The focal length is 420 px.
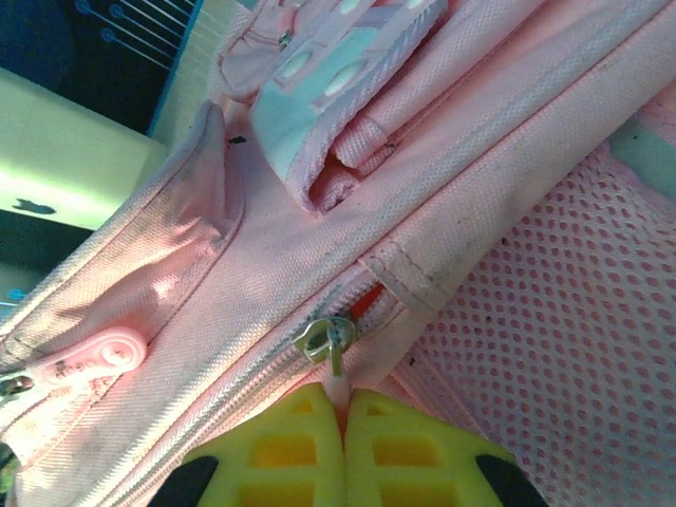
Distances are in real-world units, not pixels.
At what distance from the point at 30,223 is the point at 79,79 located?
23.5 cm

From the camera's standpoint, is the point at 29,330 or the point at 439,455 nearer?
the point at 439,455

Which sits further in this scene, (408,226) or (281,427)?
(408,226)

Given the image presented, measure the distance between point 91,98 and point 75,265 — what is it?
2.179 ft

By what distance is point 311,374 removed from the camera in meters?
0.098

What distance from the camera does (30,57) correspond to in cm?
58.0

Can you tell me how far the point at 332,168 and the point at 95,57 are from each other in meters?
0.692

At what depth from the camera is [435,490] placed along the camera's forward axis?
0.058m

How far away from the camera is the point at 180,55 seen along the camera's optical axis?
0.668m

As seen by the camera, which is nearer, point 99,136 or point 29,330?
point 29,330

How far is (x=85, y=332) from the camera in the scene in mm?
115

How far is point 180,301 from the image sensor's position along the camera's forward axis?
0.121 metres

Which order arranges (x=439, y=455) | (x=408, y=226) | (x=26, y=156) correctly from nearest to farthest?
(x=439, y=455), (x=408, y=226), (x=26, y=156)

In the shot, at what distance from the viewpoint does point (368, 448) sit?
0.065 meters

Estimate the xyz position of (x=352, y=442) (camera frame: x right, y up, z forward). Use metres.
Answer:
(0.002, -0.030, 0.067)

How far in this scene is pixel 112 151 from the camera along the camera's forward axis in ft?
1.635

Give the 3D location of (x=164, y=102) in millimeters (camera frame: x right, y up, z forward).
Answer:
(-280, 248, 657)

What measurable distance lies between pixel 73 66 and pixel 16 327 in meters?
0.663

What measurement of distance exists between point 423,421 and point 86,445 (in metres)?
0.106

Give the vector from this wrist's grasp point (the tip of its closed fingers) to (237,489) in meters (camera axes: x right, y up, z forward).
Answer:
(-0.016, 0.002, -0.036)

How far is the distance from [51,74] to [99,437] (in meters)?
0.676

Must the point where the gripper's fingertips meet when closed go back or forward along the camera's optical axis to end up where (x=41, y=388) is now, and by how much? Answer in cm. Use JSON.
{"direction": "forward", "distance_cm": 2.4}

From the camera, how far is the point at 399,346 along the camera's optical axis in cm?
10.2

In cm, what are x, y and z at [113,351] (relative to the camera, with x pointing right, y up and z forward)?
(-6.4, -2.6, 11.6)

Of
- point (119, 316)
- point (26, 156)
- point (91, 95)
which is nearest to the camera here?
point (119, 316)

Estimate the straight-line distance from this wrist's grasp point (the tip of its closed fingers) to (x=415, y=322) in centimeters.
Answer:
2.6
